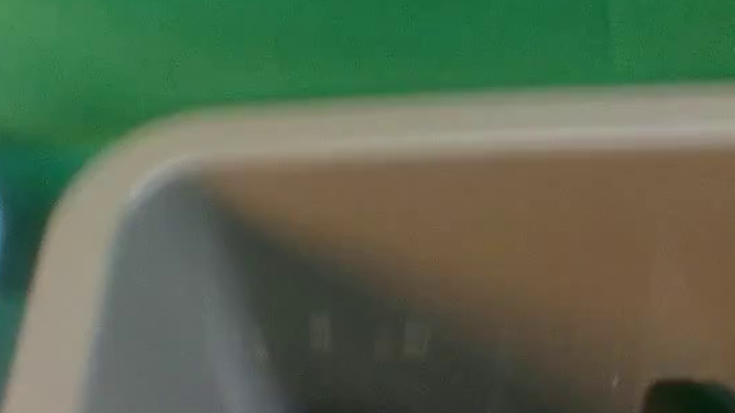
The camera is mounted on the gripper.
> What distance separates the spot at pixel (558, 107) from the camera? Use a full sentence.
Looking through the camera, the spot at pixel (558, 107) is about 23.8 cm away.
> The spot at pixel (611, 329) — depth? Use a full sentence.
The estimated depth of the spot at pixel (611, 329) from the camera is 27.2 cm.
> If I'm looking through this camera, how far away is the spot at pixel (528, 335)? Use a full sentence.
The picture puts the spot at pixel (528, 335) at a depth of 27.3 cm.
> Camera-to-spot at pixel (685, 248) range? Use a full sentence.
Judging by eye, the spot at pixel (685, 248) is 25.3 cm from the camera.
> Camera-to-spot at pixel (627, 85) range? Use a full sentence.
Along the camera's viewing axis, the spot at pixel (627, 85) is 24.9 cm out.
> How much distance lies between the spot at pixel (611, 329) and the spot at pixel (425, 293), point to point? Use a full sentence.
Measured point to point, the spot at pixel (611, 329) and the spot at pixel (425, 293) are 4.2 cm apart.
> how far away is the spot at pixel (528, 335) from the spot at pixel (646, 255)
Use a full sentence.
As the crow flies, the spot at pixel (646, 255) to the spot at pixel (528, 335) is 3.4 cm.
